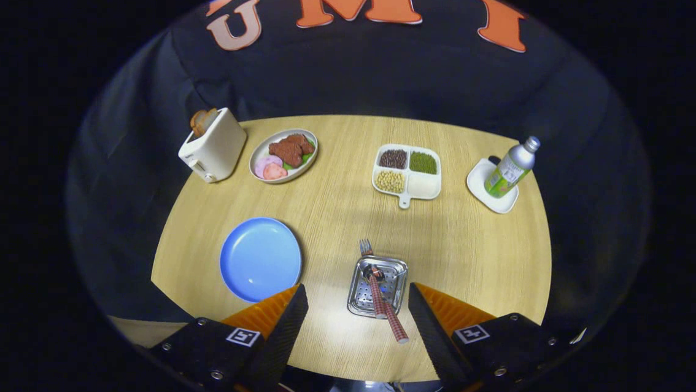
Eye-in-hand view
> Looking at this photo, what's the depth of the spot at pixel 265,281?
33.7 centimetres
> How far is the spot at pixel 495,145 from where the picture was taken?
45.5 centimetres
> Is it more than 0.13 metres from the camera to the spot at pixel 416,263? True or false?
true
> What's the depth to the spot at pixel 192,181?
55.7 centimetres
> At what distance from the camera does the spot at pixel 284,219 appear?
41.8 centimetres
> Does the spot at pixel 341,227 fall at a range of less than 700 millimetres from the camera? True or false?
true
